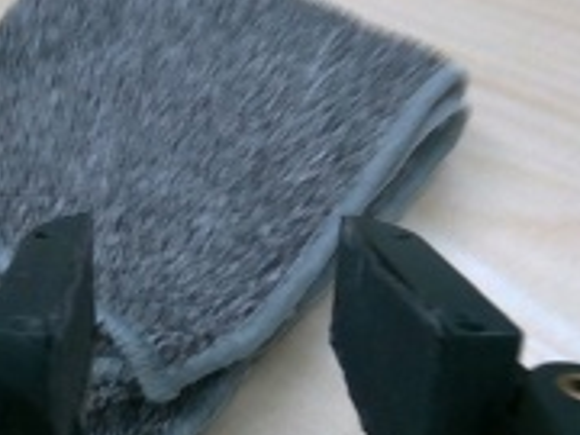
Find the depth of the point at x=494, y=101. Give it in cm. Just the number. 22.1
Find the distance between the point at x=446, y=381 and the camera. Give it in cm. Just the number. 7.5
Find the depth of the point at x=249, y=256. Give it in cm. Just the number. 16.6
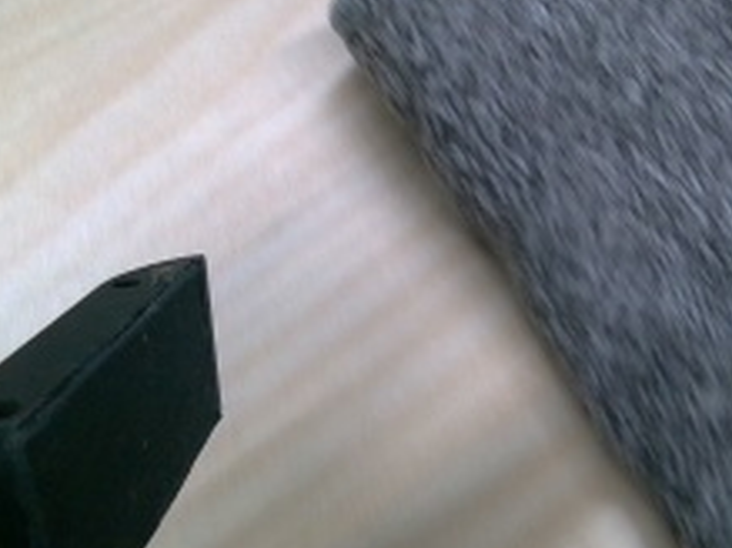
Find the depth of the point at x=362, y=188. Give it in cm. Just the number. 14.6
Find the distance between the point at x=663, y=182 and the camera. Give it in cm. Just the number. 14.7
Find the depth of the point at x=245, y=195. Give it in cm. Just the number. 14.5
